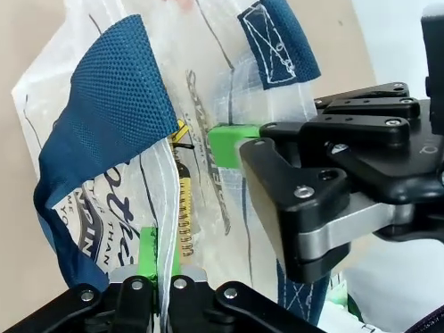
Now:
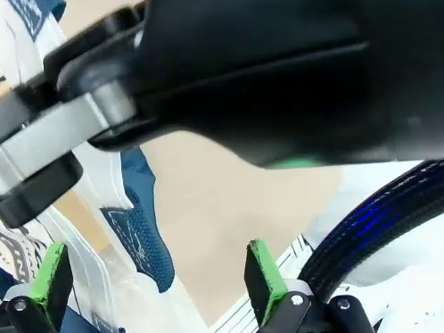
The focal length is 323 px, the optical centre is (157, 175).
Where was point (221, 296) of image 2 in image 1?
hidden
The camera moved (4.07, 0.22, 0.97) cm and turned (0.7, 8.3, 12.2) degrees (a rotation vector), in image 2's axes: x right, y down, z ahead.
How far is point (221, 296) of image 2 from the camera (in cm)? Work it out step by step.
Same point in image 1: hidden, so can't triangulate
Depth by eye ≈ 50.0 cm
